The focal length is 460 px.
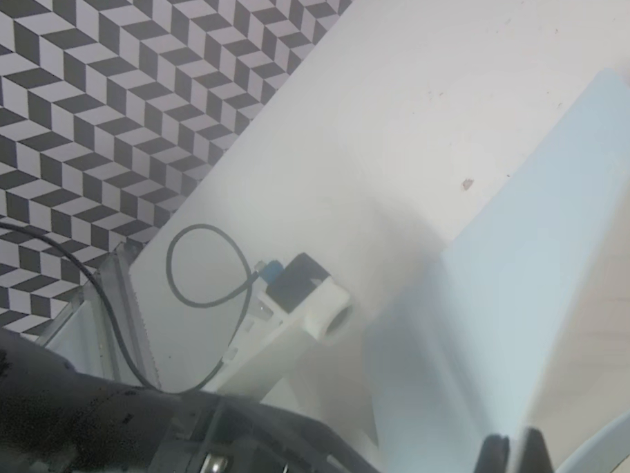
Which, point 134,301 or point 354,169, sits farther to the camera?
point 134,301

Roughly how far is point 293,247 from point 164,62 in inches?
10.04

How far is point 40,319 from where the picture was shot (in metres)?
0.668

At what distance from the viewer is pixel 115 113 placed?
56.8 centimetres

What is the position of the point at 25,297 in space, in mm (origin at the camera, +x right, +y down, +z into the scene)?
(-299, 55, 647)

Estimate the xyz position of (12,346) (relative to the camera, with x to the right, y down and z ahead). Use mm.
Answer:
(-128, 43, 270)

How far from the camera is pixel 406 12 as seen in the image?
46.8 centimetres

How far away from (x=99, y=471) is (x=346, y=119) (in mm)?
315

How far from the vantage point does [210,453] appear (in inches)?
8.91

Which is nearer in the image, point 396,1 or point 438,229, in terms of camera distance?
point 438,229

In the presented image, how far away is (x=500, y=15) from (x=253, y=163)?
0.298 meters

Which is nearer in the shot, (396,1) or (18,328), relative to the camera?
(396,1)

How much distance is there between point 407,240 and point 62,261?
441mm

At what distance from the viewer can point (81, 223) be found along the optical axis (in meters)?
0.624

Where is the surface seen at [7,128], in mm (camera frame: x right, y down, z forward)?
(-278, -103, 546)

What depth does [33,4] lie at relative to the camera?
19.31 inches

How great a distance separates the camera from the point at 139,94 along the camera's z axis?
0.565m

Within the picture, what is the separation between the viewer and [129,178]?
61.3 cm

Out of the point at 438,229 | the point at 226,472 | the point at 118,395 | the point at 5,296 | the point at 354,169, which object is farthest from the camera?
the point at 5,296

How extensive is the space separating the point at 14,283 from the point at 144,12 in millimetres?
311

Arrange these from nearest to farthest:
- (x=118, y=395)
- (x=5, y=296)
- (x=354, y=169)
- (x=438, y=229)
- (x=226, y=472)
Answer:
(x=226, y=472) < (x=118, y=395) < (x=438, y=229) < (x=354, y=169) < (x=5, y=296)

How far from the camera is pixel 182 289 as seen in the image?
534 mm

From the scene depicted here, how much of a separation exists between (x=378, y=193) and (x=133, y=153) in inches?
12.62
